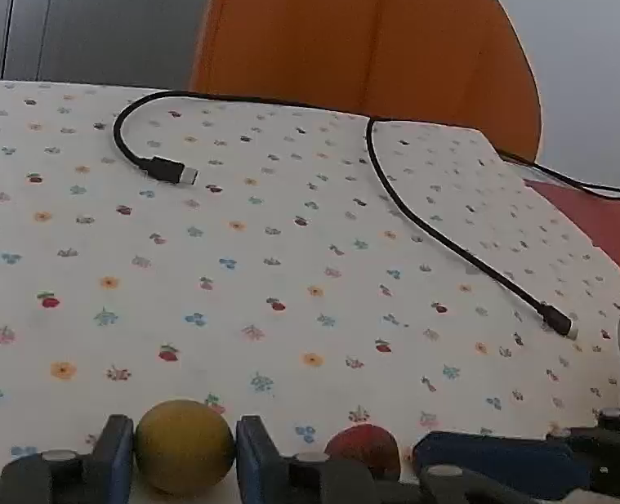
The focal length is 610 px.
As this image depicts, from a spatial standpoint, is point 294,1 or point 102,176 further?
point 294,1

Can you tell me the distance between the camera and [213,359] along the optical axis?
7.83 inches

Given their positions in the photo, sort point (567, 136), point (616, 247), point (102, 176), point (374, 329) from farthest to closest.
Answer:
point (567, 136)
point (616, 247)
point (102, 176)
point (374, 329)

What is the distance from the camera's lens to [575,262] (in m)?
0.40

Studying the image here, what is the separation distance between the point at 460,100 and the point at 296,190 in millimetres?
468

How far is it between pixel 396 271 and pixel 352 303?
0.05 meters

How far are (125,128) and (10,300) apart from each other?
157 millimetres

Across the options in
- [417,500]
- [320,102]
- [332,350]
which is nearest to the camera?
[417,500]

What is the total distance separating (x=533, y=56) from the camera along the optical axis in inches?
40.90

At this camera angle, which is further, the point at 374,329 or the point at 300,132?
the point at 300,132

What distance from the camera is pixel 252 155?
1.113 feet

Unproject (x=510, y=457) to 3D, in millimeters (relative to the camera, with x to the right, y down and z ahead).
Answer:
(60, 58, 163)

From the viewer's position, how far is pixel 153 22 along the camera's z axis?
4.785ft

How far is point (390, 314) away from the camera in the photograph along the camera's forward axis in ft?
0.85

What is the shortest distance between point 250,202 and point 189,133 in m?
0.07

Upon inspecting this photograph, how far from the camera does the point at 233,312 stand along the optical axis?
22.2 cm

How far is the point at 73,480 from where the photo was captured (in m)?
0.09

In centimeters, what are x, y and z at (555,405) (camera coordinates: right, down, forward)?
(11.2, 6.5, 25.0)

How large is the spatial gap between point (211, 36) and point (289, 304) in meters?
0.34

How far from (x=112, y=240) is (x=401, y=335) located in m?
0.12

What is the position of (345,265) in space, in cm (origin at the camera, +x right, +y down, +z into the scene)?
(1.7, 0.6, 27.8)

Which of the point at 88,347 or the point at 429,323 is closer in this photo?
the point at 88,347

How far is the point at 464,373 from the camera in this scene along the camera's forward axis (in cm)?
24.1
